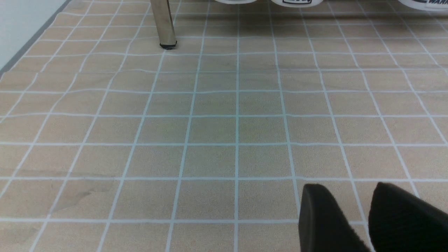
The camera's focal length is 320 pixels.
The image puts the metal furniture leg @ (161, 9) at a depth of 364 mm.
